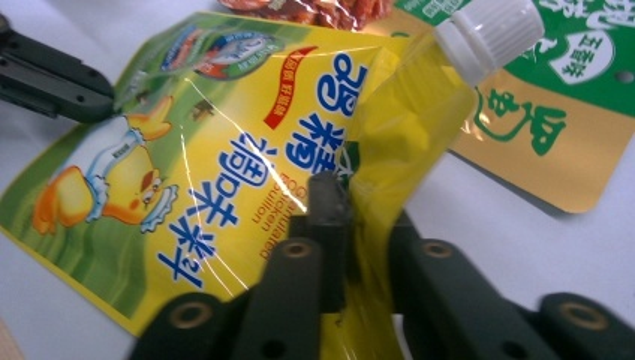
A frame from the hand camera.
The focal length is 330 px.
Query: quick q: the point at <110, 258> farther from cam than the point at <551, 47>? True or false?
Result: false
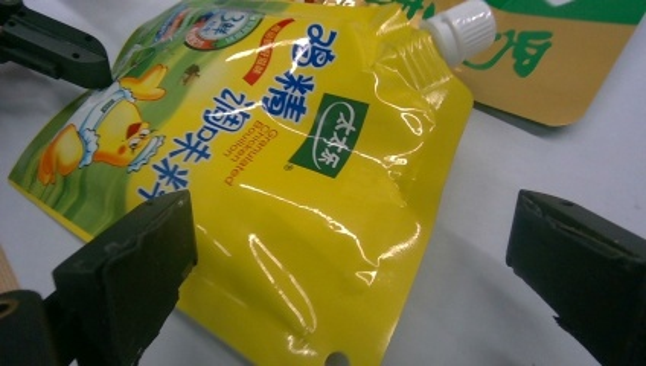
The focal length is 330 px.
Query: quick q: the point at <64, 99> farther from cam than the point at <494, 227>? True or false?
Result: true
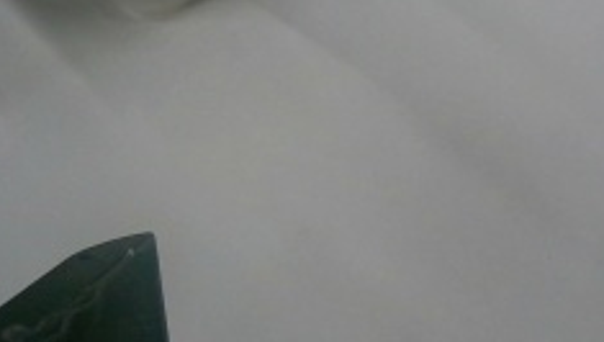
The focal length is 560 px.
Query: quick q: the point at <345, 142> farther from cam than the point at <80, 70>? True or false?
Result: false
